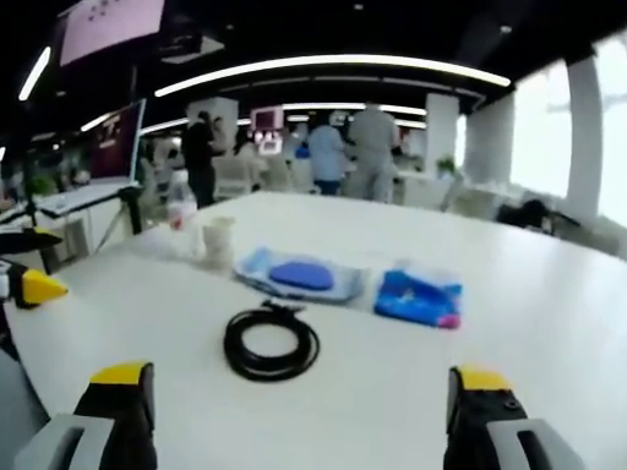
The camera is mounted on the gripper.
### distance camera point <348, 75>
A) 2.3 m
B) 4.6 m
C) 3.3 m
B

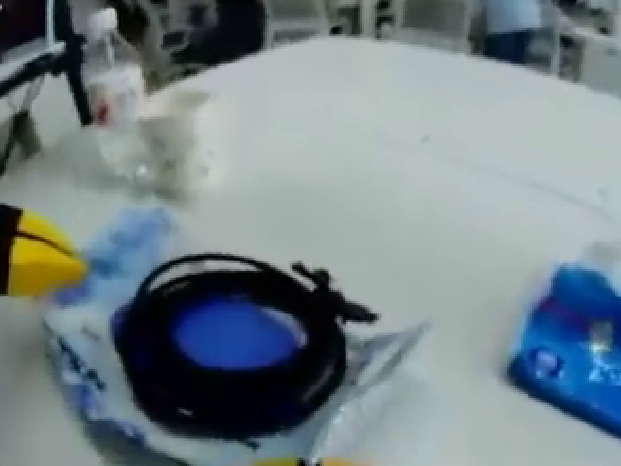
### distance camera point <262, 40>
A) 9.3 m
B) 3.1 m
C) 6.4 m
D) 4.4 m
B

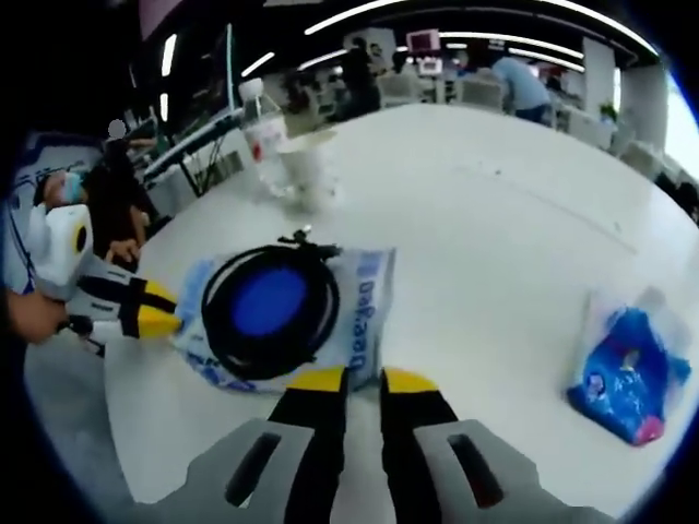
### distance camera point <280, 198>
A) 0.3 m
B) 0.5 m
A

